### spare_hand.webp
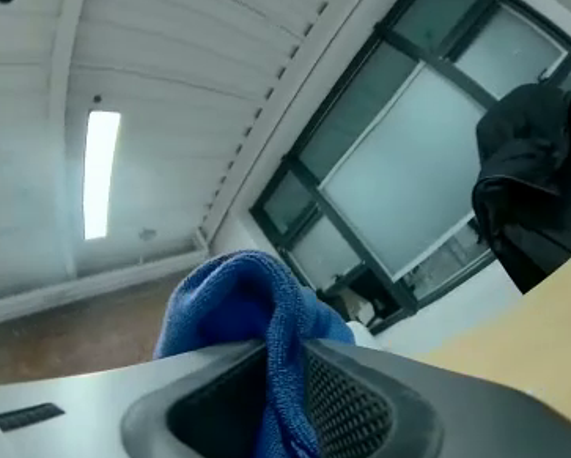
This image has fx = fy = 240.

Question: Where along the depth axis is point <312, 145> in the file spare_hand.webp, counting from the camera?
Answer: ~2.67 m

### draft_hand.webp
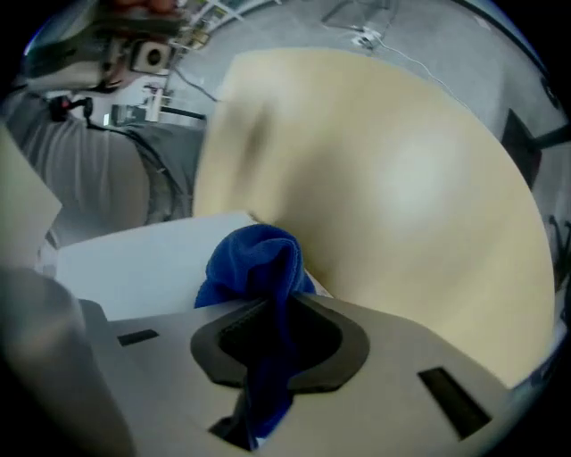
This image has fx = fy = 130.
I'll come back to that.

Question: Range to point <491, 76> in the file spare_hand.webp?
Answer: ~1.35 m

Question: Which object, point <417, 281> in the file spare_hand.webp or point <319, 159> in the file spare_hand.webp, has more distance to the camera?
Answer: Point <319, 159> in the file spare_hand.webp

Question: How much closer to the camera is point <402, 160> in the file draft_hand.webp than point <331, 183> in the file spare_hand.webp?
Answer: 2.41 m

